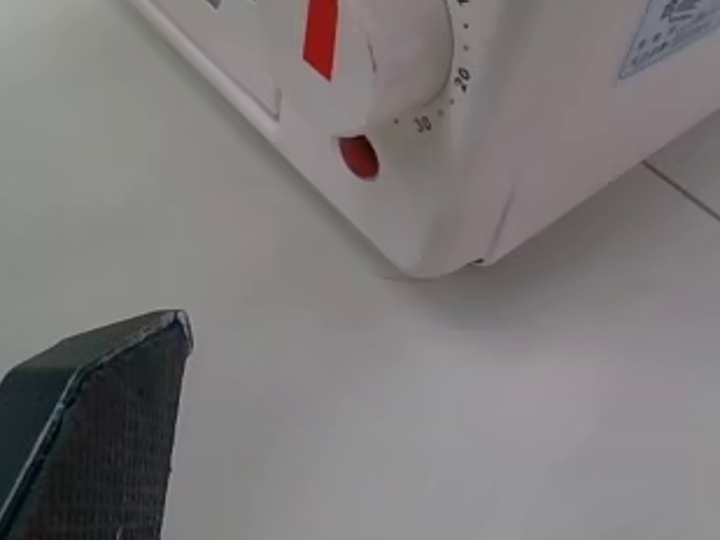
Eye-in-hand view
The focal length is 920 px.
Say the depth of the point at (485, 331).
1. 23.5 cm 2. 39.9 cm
1
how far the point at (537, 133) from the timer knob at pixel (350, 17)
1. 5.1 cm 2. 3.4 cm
1
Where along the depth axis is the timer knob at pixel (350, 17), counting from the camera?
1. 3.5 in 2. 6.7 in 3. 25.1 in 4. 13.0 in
2
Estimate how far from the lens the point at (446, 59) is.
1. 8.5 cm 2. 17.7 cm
2
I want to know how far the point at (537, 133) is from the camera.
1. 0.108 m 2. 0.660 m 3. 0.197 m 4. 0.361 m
3
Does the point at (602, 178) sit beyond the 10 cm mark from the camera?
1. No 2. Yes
2
